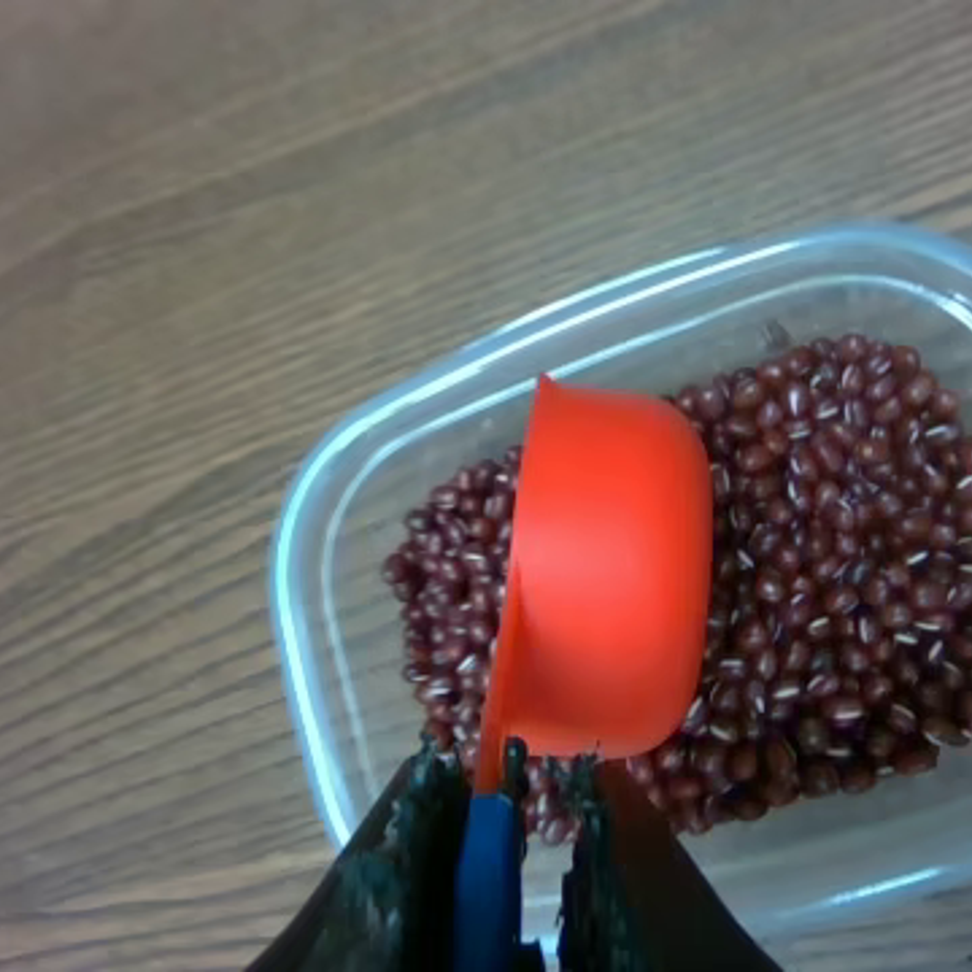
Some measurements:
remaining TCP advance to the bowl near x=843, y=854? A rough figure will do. 0.04 m.
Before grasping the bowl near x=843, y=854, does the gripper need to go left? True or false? False.
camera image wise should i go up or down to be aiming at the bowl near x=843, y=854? Down.
